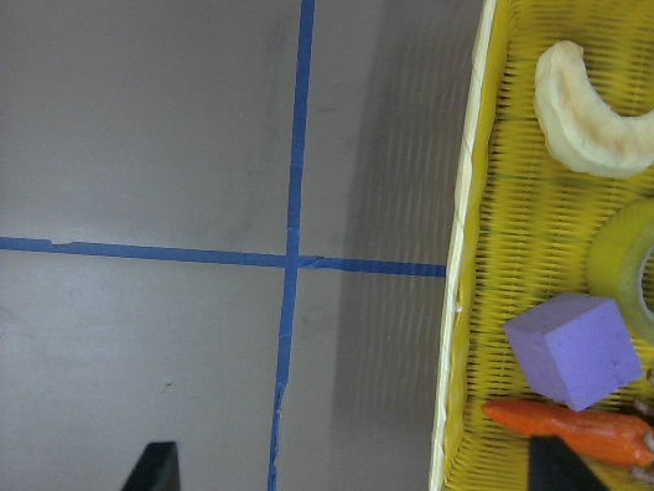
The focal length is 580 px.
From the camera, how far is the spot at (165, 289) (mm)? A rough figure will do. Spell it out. four hundred fifty-six millimetres
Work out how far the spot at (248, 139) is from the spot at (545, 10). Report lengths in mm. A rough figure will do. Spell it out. two hundred thirty-five millimetres
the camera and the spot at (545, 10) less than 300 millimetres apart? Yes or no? no
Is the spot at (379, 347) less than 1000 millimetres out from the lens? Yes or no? yes
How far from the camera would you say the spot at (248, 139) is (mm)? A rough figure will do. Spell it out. four hundred forty millimetres
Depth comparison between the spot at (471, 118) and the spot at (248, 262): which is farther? the spot at (248, 262)
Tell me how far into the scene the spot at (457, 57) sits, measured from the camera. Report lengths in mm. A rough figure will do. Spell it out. four hundred thirty-eight millimetres
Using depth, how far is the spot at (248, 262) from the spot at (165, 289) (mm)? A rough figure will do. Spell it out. seventy millimetres
